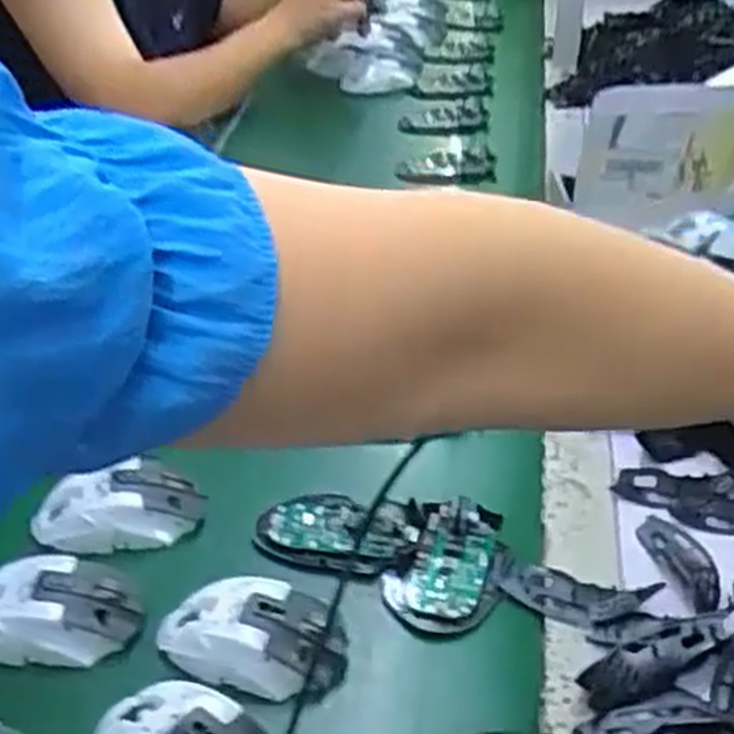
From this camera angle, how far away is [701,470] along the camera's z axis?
0.72 meters

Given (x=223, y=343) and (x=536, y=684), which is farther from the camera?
(x=536, y=684)

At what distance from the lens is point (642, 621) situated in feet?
1.89

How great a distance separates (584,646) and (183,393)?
0.41 meters

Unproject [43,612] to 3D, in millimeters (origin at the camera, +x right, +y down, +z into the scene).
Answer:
(-192, 148, 572)

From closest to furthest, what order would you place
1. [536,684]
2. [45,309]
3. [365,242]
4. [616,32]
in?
[45,309], [365,242], [536,684], [616,32]

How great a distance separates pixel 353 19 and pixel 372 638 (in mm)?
1027

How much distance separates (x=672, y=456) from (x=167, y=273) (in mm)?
565

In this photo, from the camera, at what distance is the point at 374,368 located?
287 millimetres

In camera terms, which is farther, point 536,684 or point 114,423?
point 536,684

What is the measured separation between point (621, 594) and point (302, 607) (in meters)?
0.20

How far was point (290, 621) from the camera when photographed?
22.35 inches

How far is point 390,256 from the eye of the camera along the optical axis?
11.35 inches

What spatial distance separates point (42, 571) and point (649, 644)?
369 mm

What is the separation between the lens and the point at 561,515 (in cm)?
68.4

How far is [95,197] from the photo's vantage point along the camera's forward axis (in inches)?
8.83

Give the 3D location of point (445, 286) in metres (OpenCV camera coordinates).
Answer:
(0.023, -0.021, 0.292)

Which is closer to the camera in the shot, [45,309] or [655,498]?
[45,309]

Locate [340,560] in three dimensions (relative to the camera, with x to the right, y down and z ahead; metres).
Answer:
(-0.017, 0.131, 0.643)

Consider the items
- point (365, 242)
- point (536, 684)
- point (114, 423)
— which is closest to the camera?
point (114, 423)

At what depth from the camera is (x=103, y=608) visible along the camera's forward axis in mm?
587

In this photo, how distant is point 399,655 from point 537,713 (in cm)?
9.1

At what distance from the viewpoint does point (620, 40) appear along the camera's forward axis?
1465 millimetres
